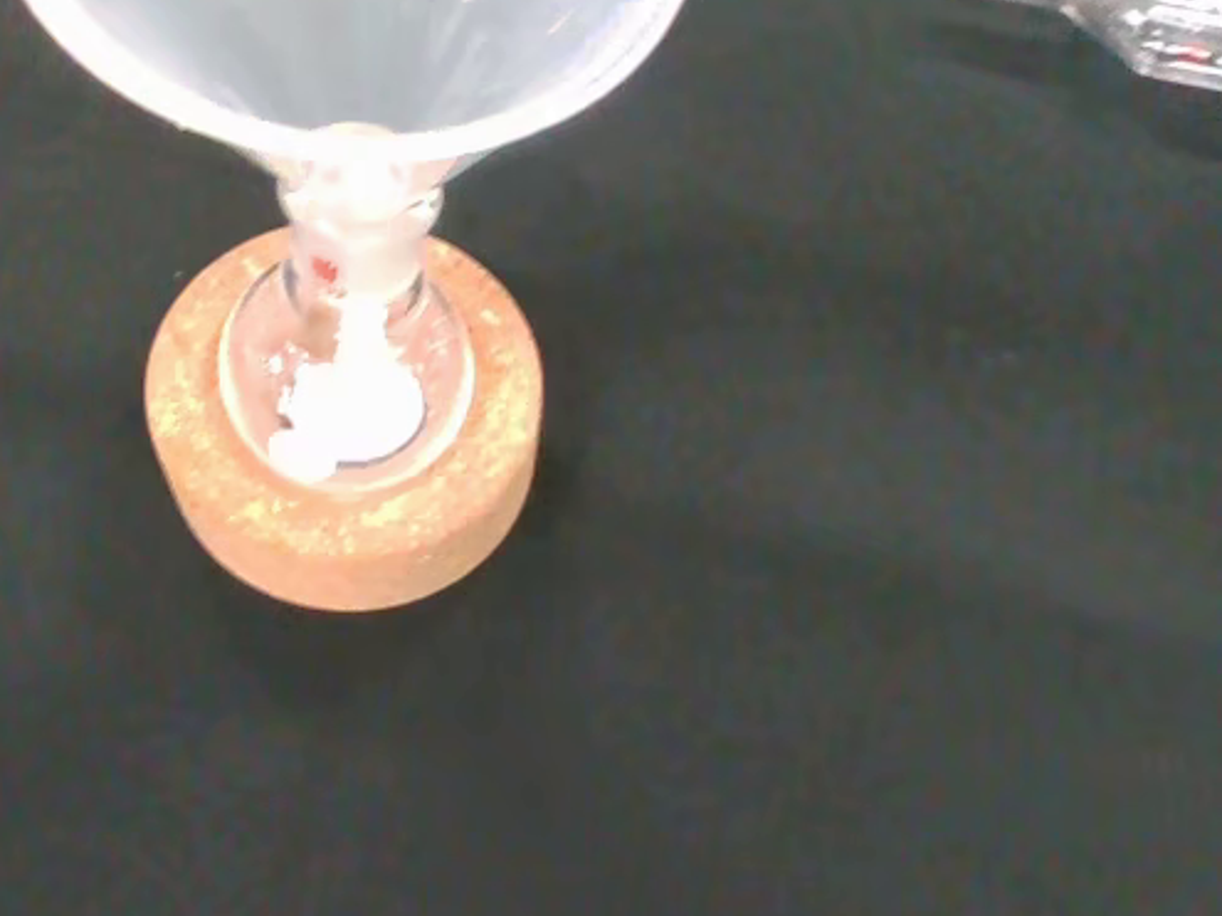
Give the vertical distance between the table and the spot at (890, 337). 0.000 m
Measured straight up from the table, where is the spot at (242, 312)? 0.042 m
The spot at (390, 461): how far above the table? 0.033 m
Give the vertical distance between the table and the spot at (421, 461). 0.032 m
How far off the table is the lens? 0.302 m
